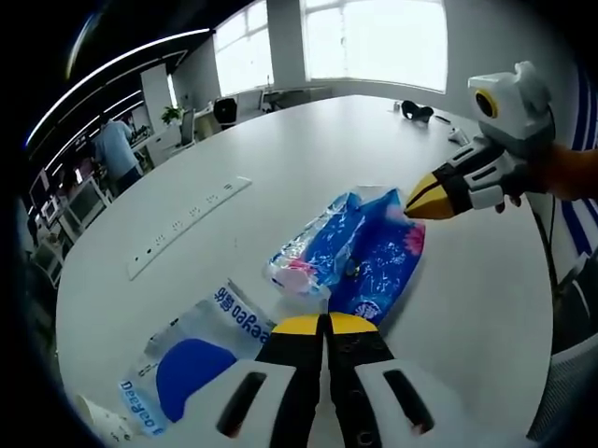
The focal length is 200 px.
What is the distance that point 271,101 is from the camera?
224.2 cm

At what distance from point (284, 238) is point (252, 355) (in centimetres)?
14.7

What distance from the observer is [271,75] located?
7.448 feet

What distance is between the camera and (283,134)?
56.9 cm

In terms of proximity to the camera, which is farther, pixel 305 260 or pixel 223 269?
pixel 223 269

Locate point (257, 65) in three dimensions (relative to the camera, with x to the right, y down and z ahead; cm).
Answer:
(-97.7, -267.0, 228.1)

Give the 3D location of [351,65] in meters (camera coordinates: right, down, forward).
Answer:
(0.400, -1.912, 1.692)

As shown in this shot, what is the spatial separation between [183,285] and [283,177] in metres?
0.254

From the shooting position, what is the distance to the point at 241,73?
8.262 ft

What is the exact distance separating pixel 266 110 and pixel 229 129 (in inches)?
72.03

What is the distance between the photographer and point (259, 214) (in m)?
0.288

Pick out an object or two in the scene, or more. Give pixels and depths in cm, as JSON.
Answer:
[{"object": "crinkly blue plastic packet", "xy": [360, 252], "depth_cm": 16.6}]

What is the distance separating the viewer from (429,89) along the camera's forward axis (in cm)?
138.3

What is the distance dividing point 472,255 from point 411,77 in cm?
216.6

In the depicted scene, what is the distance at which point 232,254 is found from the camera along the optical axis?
0.767ft

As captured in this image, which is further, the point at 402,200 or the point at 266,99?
the point at 266,99

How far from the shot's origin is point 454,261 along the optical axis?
197 millimetres

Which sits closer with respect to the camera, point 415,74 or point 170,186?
point 170,186
